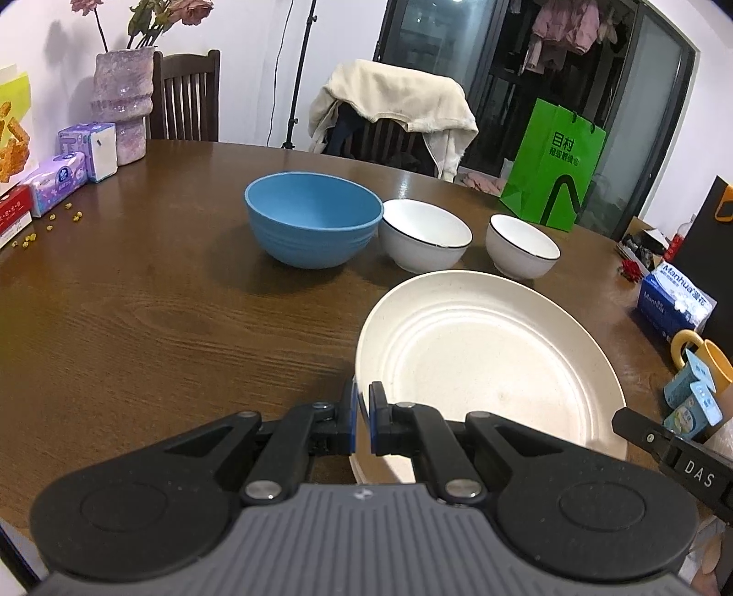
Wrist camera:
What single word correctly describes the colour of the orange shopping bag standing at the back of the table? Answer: Green
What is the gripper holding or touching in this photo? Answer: The gripper is touching the rim of a cream-coloured plate.
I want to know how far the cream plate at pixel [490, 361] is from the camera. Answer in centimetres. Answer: 22.7cm.
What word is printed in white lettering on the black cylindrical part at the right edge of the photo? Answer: Lumos
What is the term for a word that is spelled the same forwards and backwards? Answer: Such a word is called a palindrome.
